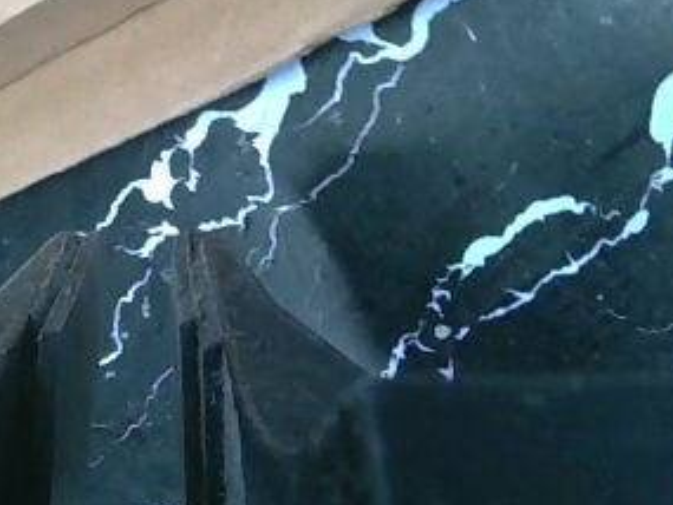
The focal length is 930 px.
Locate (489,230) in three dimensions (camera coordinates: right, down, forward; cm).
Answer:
(2.8, -0.5, 18.3)

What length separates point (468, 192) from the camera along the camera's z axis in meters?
0.183

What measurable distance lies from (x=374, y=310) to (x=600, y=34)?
0.223 ft

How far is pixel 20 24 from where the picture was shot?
7.00 inches

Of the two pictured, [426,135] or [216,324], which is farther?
[426,135]

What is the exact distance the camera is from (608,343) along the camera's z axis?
180 mm

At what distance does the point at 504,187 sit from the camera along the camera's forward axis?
0.592 feet

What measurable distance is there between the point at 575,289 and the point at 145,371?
3.79 inches

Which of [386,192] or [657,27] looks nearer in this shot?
[657,27]

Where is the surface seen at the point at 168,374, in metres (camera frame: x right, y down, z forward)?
(-0.038, 0.028, 0.213)

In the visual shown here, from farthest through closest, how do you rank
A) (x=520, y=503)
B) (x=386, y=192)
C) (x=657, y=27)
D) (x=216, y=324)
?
(x=386, y=192), (x=657, y=27), (x=216, y=324), (x=520, y=503)

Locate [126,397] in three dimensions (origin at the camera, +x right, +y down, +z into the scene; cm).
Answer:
(-5.0, 3.4, 21.9)

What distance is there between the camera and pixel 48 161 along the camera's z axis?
8.12 inches

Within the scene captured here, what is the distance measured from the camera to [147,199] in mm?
208

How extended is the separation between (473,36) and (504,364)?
2.45 inches

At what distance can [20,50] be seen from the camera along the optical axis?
19.2 cm

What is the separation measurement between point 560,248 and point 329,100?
5.2 centimetres

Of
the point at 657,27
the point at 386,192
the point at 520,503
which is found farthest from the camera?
the point at 386,192

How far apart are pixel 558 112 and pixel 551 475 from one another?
0.477ft

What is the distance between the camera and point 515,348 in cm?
18.6

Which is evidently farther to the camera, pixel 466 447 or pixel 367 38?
pixel 367 38

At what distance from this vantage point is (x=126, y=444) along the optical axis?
0.221 meters

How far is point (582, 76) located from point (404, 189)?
0.039 metres
